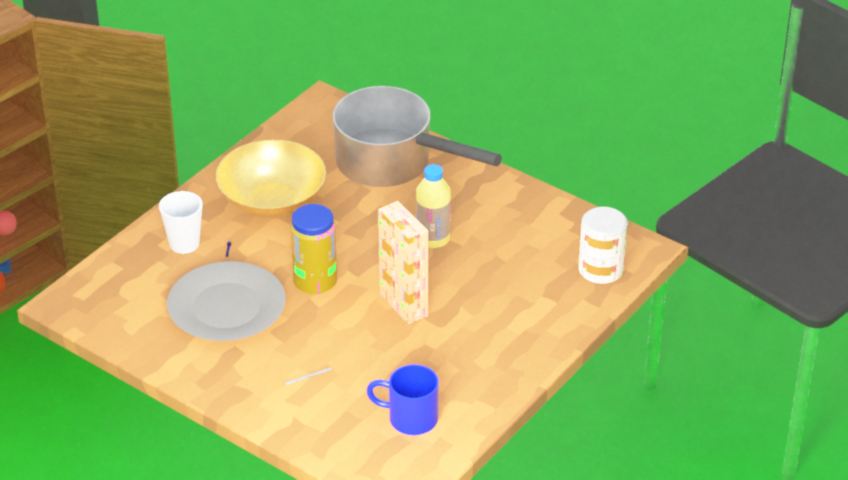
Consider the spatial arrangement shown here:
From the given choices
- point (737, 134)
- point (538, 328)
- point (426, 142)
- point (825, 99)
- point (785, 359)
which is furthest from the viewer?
point (737, 134)

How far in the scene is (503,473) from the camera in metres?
4.467

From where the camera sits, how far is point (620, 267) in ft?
11.511

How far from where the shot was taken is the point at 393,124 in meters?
3.821

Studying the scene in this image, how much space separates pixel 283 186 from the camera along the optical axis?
145.86 inches

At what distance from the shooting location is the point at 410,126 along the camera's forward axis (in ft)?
12.485

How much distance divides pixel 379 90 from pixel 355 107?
52 millimetres

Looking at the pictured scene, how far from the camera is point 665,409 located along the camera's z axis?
4.611 meters

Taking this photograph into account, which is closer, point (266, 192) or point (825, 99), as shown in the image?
point (266, 192)

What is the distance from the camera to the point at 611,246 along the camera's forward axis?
3.462 metres

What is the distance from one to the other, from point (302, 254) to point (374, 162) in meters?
0.303

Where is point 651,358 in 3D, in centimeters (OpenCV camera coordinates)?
(49.2, 25.6, 459.8)

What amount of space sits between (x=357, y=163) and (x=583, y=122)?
1785 millimetres

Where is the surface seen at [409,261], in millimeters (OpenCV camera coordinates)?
(-23, 34, 3355)

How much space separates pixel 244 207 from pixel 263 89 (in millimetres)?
1935

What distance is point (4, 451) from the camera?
177.73 inches

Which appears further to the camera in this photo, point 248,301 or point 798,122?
point 798,122
